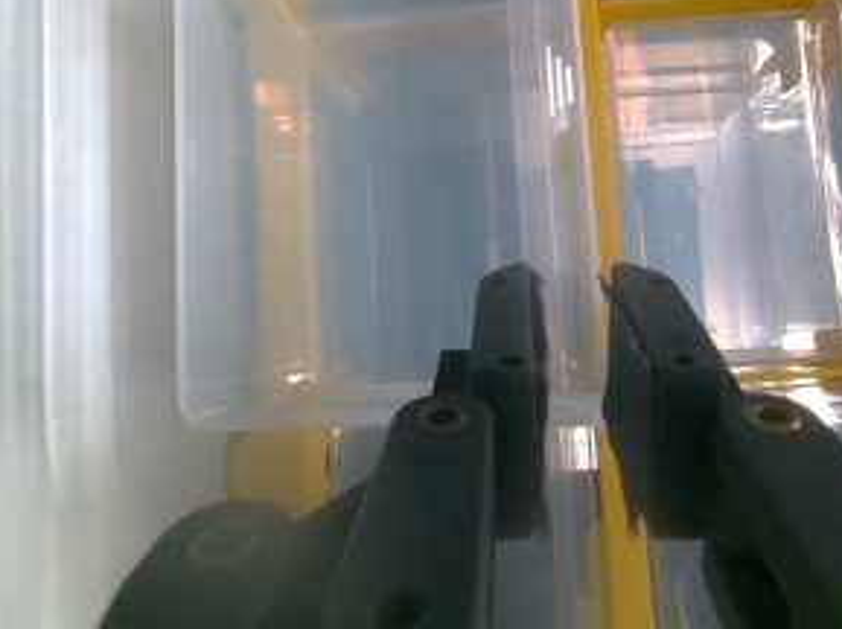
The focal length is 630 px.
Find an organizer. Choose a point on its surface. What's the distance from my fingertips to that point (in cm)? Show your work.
Where the fingertips would meet: pixel (567, 327), depth ≈ 11.2 cm
Organizer: pixel (747, 152), depth ≈ 20.5 cm
Ahead = object depth − fingertip depth = 20.5 − 11.2 = 9.3 cm
Right of the fingertips ≈ 6.6 cm
Down from the fingertips ≈ -5.0 cm
Total distance = √(ahead² + right² + down²) = √(9.3² + 6.6² + (-5.0)²) = 12.5 cm
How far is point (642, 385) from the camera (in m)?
0.078
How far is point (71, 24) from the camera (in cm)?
13.2
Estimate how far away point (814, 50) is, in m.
0.207
